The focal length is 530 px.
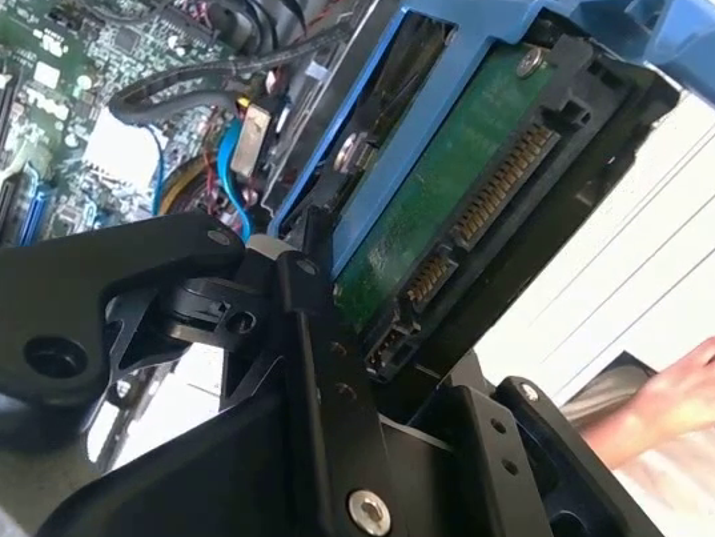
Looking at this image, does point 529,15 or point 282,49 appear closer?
point 529,15

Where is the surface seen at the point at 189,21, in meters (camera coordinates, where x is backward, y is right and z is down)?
(-0.318, -0.103, -0.151)

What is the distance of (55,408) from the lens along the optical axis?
0.060 meters

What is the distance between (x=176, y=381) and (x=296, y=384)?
0.211 meters

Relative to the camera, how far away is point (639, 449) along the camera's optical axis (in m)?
0.656

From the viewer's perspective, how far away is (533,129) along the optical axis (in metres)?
0.092

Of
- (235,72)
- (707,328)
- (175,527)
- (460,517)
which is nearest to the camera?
(175,527)

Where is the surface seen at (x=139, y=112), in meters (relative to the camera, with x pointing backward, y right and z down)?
(-0.183, -0.077, -0.055)

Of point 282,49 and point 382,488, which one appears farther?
point 282,49

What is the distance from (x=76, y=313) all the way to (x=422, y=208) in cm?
7.0

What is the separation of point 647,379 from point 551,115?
0.670 m

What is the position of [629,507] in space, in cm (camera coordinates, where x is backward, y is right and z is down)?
(-9.6, 4.9, 4.3)

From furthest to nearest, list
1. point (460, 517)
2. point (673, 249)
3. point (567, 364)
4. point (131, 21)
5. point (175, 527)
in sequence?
1. point (567, 364)
2. point (673, 249)
3. point (131, 21)
4. point (460, 517)
5. point (175, 527)

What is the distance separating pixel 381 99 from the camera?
0.510ft

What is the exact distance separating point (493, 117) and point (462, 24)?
3.2cm

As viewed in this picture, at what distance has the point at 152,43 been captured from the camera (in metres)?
0.325

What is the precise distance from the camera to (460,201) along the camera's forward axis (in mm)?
102

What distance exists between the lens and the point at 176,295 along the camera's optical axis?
0.100m

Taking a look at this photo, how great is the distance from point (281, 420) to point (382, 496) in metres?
0.020

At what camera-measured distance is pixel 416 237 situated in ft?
0.362

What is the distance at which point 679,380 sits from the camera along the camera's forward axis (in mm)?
610

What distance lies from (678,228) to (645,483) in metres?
0.468

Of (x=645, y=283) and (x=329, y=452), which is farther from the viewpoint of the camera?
(x=645, y=283)
